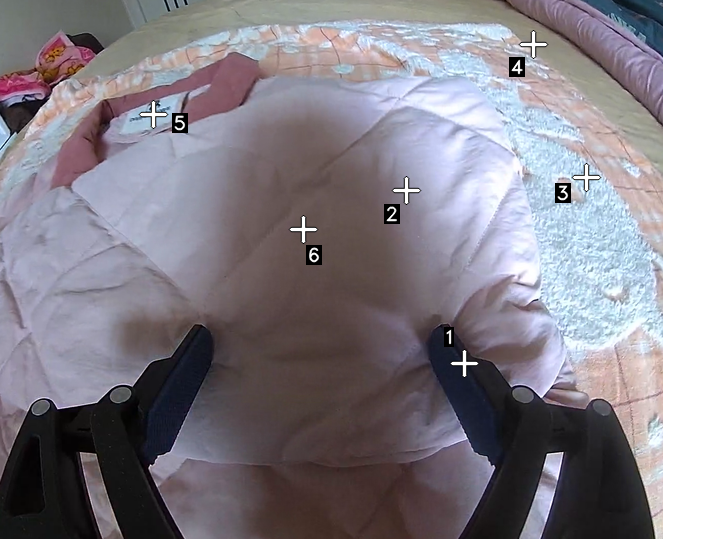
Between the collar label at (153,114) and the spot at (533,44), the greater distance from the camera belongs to the spot at (533,44).
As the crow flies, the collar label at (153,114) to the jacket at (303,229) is 25 centimeters.
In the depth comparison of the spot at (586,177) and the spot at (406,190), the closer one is the spot at (406,190).
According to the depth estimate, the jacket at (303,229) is 12 centimeters from the camera.
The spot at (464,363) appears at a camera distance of 8 centimeters.
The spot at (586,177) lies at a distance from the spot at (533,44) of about 37 centimeters.
